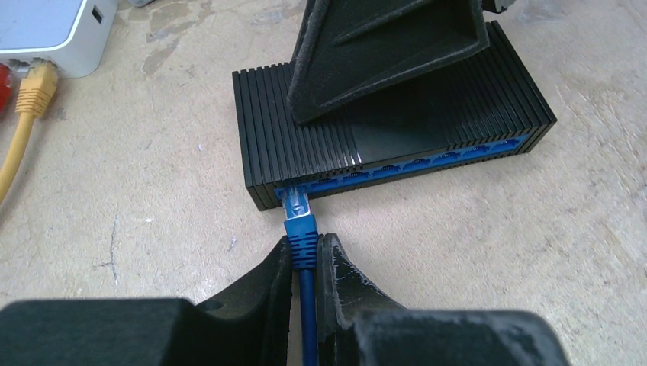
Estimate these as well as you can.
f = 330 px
From the viewpoint of this photo, the surface at (242, 59) is 8 inches away.
Measured in 3D, the distance from the surface at (255, 210) to the surface at (472, 230) is 4 inches.
When the surface at (193, 243) and the surface at (457, 56) are compared by distance to the camera, the closer is the surface at (457, 56).
The direct distance between the surface at (464, 99) and the surface at (242, 59) works out to 5 inches.
Measured from the camera, the surface at (255, 210) is 6 inches away.
